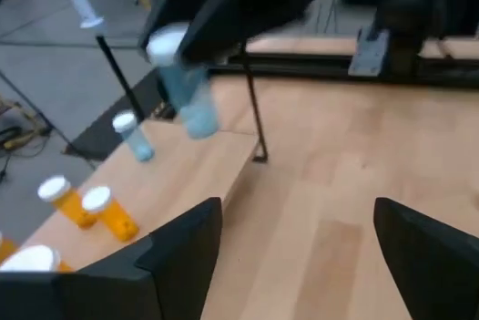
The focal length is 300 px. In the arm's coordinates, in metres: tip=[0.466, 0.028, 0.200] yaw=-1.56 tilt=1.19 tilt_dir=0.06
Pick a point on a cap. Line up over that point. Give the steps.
Cap: pixel (56, 186)
Spot straight below the gripper: below the picture
Offset right in the picture ≈ -0.233 m
Offset up in the picture ≈ 0.129 m
Picture right, in the arm's axes = (cos(yaw), sin(yaw)) = (cos(-1.56), sin(-1.56)) = (0.011, -1.000)
Picture up, in the arm's axes = (-sin(yaw), cos(yaw)) = (1.000, 0.011)
Move = offset right * picture right + offset up * picture up = -0.233 * (0.011, -1.000) + 0.129 * (1.000, 0.011) = (0.126, 0.234) m
Goal = tip + move = (0.466, 0.028) + (0.126, 0.234) = (0.592, 0.262) m
Length of the move = sqrt(0.126^2 + 0.234^2) = 0.266 m
Lined up to begin with (within 0.02 m)? 0.266 >= 0.02, so no
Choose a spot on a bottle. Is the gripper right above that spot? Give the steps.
Bottle: pixel (125, 123)
Spot straight below the gripper: below the picture
Offset right in the picture ≈ -0.193 m
Offset up in the picture ≈ 0.219 m
Picture right, in the arm's axes = (cos(yaw), sin(yaw)) = (cos(-1.56), sin(-1.56)) = (0.011, -1.000)
Picture up, in the arm's axes = (-sin(yaw), cos(yaw)) = (1.000, 0.011)
Move = offset right * picture right + offset up * picture up = -0.193 * (0.011, -1.000) + 0.219 * (1.000, 0.011) = (0.217, 0.195) m
Goal = tip + move = (0.466, 0.028) + (0.217, 0.195) = (0.683, 0.223) m
Length of the move = sqrt(0.217^2 + 0.195^2) = 0.292 m
Lined up (within 0.02 m)? 0.292 >= 0.02, so no
